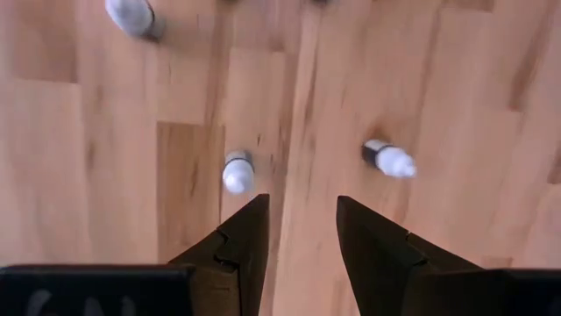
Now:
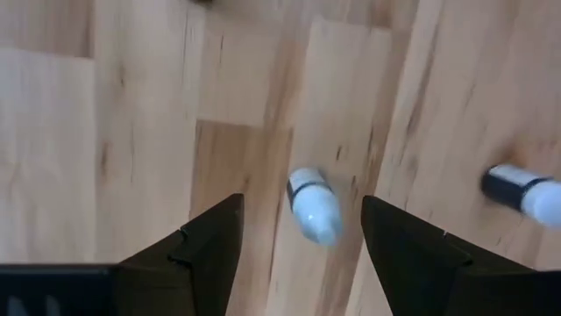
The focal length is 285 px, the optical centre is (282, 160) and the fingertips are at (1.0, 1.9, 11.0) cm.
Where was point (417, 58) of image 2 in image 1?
[305, 71]
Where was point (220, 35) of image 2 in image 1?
[167, 64]
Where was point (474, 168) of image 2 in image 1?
[355, 143]
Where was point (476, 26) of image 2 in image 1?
[342, 49]
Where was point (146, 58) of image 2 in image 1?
[117, 81]
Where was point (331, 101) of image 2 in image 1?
[250, 104]
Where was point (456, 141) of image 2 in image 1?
[339, 125]
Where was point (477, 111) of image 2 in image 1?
[351, 104]
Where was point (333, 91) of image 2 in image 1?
[250, 97]
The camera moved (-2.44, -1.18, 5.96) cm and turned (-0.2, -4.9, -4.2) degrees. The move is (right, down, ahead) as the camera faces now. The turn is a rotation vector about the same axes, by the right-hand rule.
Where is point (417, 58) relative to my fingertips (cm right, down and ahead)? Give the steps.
Match in image 1: (305, 71)
Lens distortion: small
Corrected for the turn = (305, 71) rotated by (0.2, 4.9, 4.2) degrees = (336, 72)
Parallax in x = 336 − 417 = -81 px
Pixels from centre = 336 − 282 = 54 px
Depth = (focal length × move right − pixels from centre × move ahead) ÷ parallax = (285 × (-2.44) − 54 × 5.96) ÷ (-81) = (-695.4 − 321.84) ÷ (-81) = -1017.24 ÷ (-81) = 12.6 cm
Right of the camera = (x − centre x) × depth ÷ focal length = (417 − 282) × 12.6 ÷ 285 = 6.0 cm
Down from the camera = (y − centre y) × depth ÷ focal length = (58 − 160) × 12.6 ÷ 285 = -4.5 cm
Offset = (right, down, depth) − fingertips = (6.0, -4.5, 12.6) − (1.0, 1.9, 11.0) = (5.0, -6.4, 1.6) cm
Would closing now pinch that exact spot? no
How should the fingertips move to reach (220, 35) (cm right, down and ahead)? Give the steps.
Match in image 1: (167, 64)
Lens distortion: small
Corrected for the turn = (167, 64) rotated by (0.2, 4.9, 4.2) degrees = (201, 59)
Parallax in y = 59 − 35 = 24 px
Pixels from centre = 59 − 160 = -101 px
Depth = (focal length × move down − pixels from centre × move ahead) ÷ parallax = (285 × (-1.18) − (-101) × 5.96) ÷ 24 = (-336.3 − (-601.96)) ÷ 24 = 265.66 ÷ 24 = 11.1 cm
Right of the camera = (x − centre x) × depth ÷ focal length = (220 − 282) × 11.1 ÷ 285 = -2.4 cm
Down from the camera = (y − centre y) × depth ÷ focal length = (35 − 160) × 11.1 ÷ 285 = -4.9 cm
Offset = (right, down, depth) − fingertips = (-2.4, -4.9, 11.1) − (1.0, 1.9, 11.0) = (-3.4, -6.8, 0.1) cm
Would closing now pinch that exact spot? no
